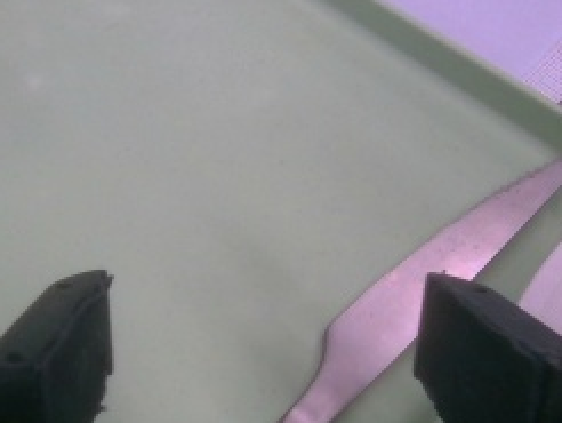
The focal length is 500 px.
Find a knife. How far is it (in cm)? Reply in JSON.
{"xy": [407, 300], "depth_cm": 15.5}
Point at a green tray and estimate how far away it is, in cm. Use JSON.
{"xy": [19, 145], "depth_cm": 20.5}
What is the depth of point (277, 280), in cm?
16.8
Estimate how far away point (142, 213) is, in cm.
18.5
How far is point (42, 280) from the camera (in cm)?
18.3
